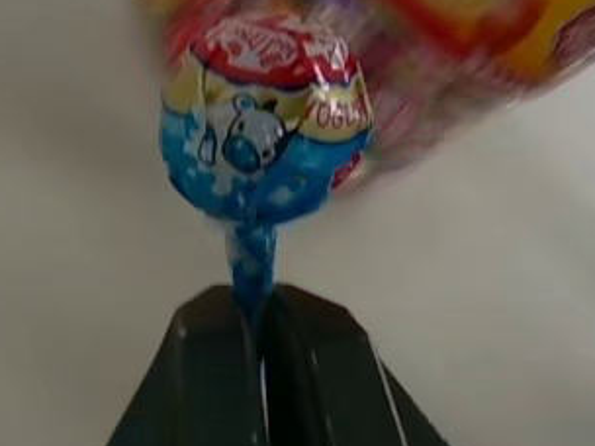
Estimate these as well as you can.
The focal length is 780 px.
Say how far the surface at (318, 443) is from the surface at (353, 370).
1.2 cm.
Give the pixel coordinates of a blue lollipop. Write N/A for anything that's not in the picture.
(267, 118)
